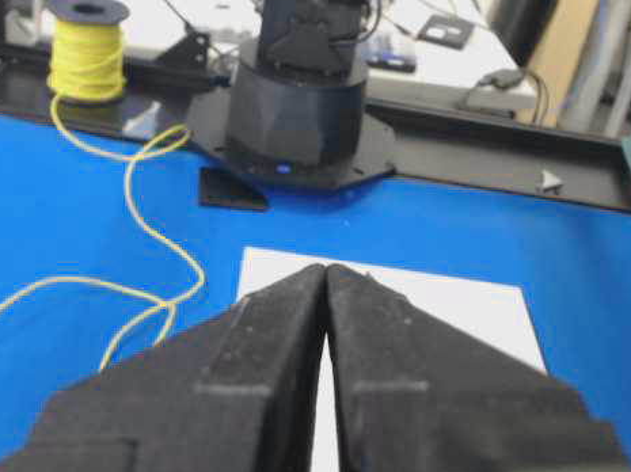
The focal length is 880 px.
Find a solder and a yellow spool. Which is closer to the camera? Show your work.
Solder: at (155, 233), depth ≈ 67.0 cm
Yellow spool: at (88, 49), depth ≈ 82.6 cm
Compare the depths: 67.0 < 82.6
Closer to the camera: solder
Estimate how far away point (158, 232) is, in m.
0.68
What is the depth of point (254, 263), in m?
0.66
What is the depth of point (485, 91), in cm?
110.7
